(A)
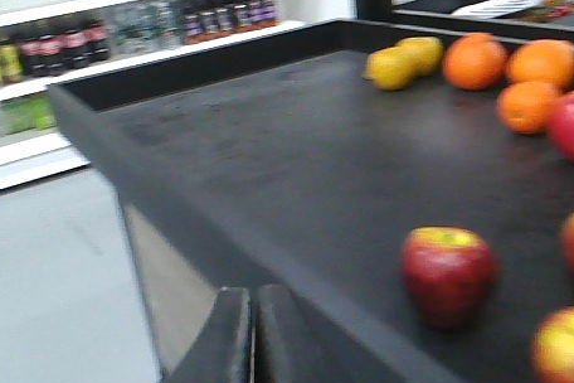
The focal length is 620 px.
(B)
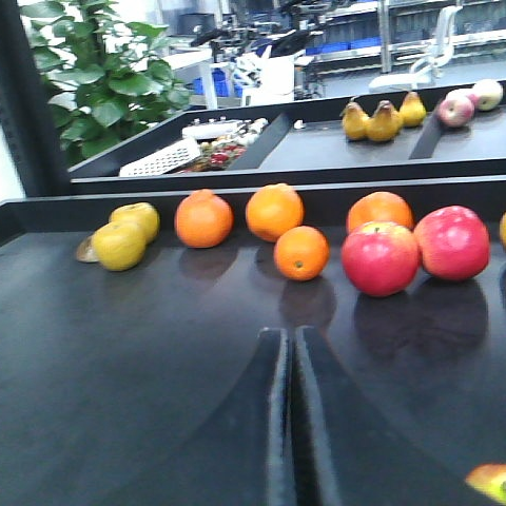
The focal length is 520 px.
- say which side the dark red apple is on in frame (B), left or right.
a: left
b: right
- b
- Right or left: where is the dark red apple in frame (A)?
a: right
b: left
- a
